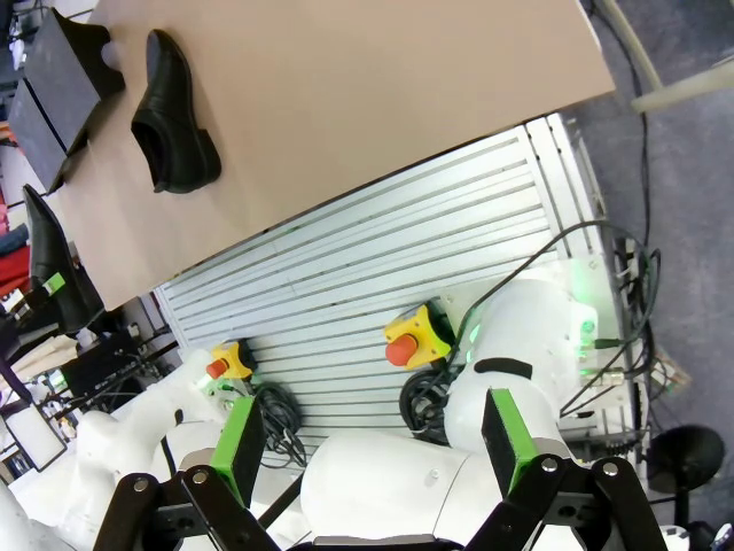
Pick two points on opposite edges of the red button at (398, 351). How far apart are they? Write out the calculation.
Physical size ≈ 4.8 cm
Opposite edges: (391, 363), (410, 335)
Size in pixels = √((410 - 391)² + (363 - 335)²) = 34 px
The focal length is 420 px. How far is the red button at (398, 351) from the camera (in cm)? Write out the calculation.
Distance from the camera = focal length · physical size / size in pixels = 420 · 4.8 / 34 = 59.3 cm
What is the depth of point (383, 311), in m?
0.694
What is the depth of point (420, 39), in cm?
36.5
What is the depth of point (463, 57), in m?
0.353
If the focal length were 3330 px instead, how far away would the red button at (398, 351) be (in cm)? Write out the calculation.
Distance from the camera = focal length · physical size / size in pixels = 3330 · 4.8 / 34 = 470.1 cm
